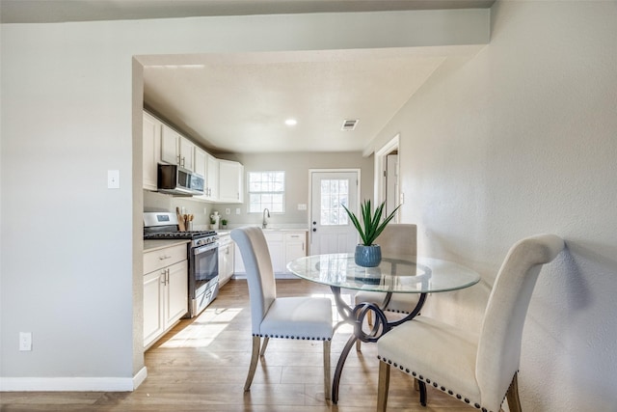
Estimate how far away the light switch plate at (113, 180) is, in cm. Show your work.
Edge pixels: (113, 169), (113, 189)
Physical size ~ 11.7 cm
Size in pixels = 189 - 169 = 20 px
Focal length ~ 250 px
Distance = focal length * physical size / size in pixels = 250 * 11.7 / 20 = 146.2 cm
